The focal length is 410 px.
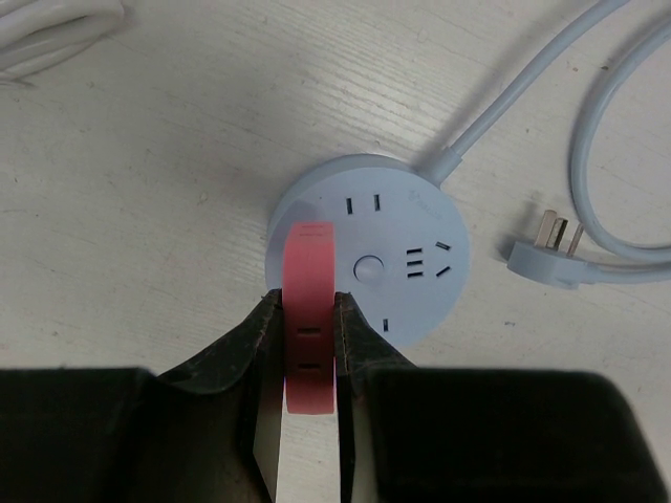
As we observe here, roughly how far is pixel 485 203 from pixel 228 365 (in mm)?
184

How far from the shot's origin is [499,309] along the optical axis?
25.1 cm

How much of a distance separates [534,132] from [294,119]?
0.406ft

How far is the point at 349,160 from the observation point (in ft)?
0.65

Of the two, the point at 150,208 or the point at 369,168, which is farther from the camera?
the point at 150,208

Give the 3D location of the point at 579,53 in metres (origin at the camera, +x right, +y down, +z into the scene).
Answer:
(0.123, -0.098, 0.199)

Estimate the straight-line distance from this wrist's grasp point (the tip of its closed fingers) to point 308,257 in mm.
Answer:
26

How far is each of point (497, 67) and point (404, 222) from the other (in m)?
0.09

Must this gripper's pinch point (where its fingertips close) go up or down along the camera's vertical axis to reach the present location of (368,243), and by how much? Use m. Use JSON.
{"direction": "up", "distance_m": 0.022}

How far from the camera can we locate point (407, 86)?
0.20 meters

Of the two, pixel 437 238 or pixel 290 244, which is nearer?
pixel 290 244

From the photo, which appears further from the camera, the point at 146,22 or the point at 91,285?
the point at 91,285

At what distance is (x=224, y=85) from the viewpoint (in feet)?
0.62

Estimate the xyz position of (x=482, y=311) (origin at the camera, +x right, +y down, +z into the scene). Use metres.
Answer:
(0.095, 0.034, 0.251)

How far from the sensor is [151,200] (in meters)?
0.21

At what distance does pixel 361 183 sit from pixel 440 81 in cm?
6.7

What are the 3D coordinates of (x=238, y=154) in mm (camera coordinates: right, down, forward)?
(-44, -50, 203)

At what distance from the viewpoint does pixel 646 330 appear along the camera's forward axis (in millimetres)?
268

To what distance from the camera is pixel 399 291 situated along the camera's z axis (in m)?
0.20

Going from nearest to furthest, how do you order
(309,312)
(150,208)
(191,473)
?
(191,473), (309,312), (150,208)

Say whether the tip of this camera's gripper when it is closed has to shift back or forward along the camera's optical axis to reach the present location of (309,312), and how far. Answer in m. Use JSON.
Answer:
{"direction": "back", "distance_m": 0.023}

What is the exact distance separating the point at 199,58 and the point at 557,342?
0.870ft

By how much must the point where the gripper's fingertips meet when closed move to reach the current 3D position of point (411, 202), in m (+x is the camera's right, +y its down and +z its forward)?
(0.044, -0.041, 0.040)

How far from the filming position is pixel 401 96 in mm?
199

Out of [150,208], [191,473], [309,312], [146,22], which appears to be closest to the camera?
[191,473]

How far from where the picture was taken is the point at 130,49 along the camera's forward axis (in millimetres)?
182

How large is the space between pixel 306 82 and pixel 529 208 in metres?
0.14
